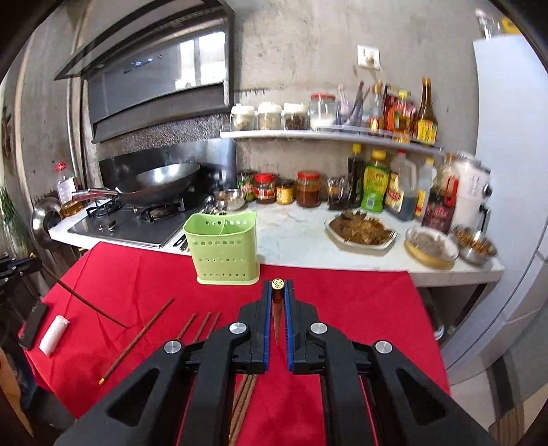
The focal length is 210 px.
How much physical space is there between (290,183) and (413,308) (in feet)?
2.071

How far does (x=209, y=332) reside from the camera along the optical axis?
336 millimetres

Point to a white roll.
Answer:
(53, 334)

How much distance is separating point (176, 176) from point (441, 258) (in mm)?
1012

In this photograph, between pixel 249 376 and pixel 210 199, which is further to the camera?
pixel 210 199

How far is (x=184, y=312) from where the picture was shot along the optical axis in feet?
1.238

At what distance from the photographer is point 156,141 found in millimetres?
826

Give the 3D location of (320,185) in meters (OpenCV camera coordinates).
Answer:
(0.168, -0.192, 0.788)

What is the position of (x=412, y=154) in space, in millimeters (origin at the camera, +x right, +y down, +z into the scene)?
(530, -311, 655)

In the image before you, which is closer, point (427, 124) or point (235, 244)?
point (235, 244)

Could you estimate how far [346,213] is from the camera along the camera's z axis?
26.18 inches

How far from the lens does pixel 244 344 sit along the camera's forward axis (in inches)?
2.60

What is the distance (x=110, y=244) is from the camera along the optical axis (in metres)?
0.577

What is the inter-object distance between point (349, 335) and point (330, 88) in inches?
31.07

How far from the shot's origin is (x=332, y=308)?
0.390m

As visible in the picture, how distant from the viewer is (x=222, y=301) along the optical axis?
408 mm

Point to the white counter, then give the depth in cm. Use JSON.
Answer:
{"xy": [301, 236], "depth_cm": 62.8}

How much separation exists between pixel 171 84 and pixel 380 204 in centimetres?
99.6

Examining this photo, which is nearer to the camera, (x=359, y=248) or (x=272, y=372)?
(x=272, y=372)
